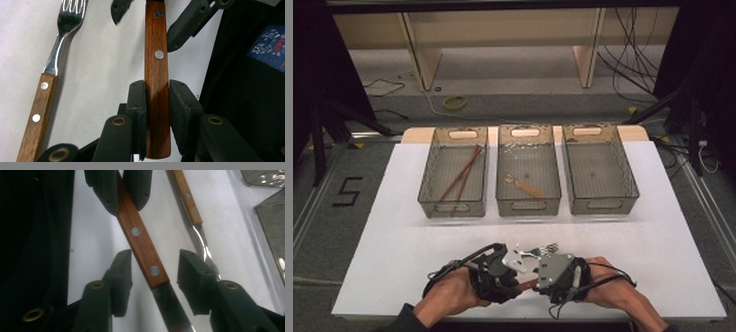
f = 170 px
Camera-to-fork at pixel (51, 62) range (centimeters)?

14.6

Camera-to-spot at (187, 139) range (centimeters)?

7.3

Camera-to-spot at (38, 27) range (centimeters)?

16.2

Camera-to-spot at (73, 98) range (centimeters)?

15.2

